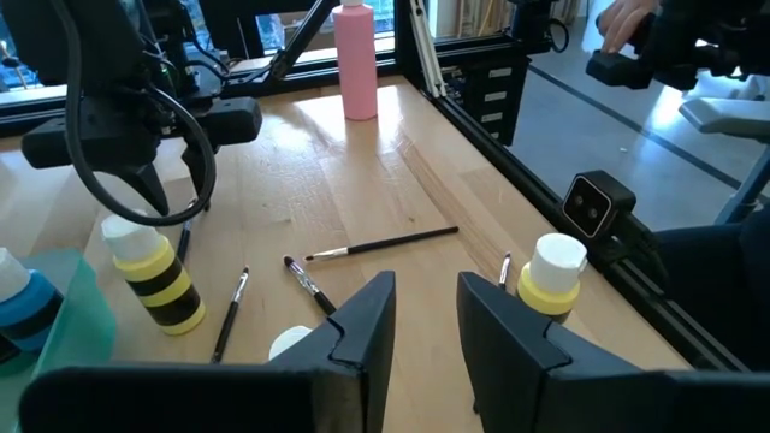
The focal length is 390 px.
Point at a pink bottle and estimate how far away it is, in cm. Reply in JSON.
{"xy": [351, 59], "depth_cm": 48.4}
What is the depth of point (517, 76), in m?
0.718
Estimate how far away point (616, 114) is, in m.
2.334
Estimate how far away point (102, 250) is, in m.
0.357
